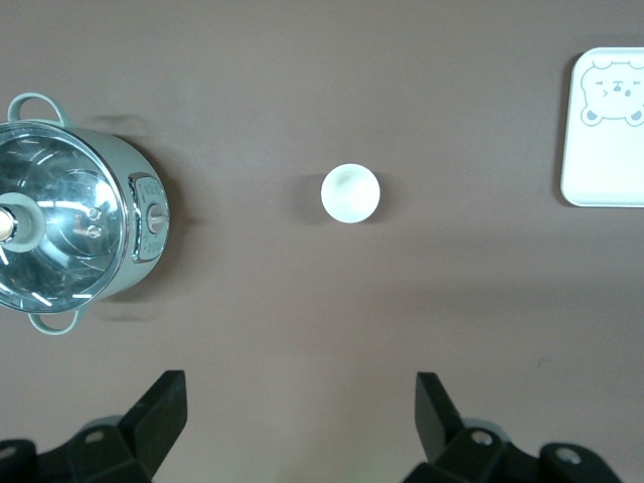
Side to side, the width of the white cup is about 3.0 inches.
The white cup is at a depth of 20.2 inches.
